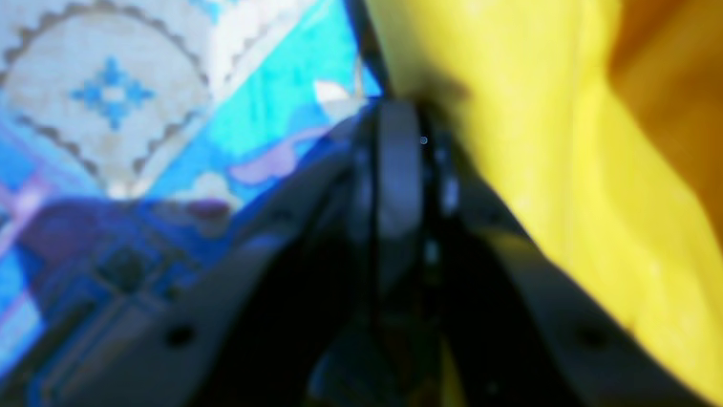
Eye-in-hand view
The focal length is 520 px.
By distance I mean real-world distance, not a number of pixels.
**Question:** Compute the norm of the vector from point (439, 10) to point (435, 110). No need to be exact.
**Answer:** ~2 centimetres

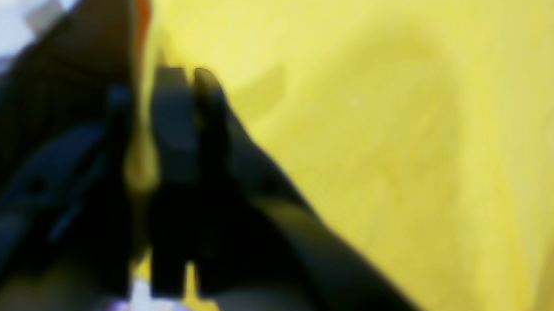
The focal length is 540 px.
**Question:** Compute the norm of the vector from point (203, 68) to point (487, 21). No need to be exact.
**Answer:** ~16 centimetres

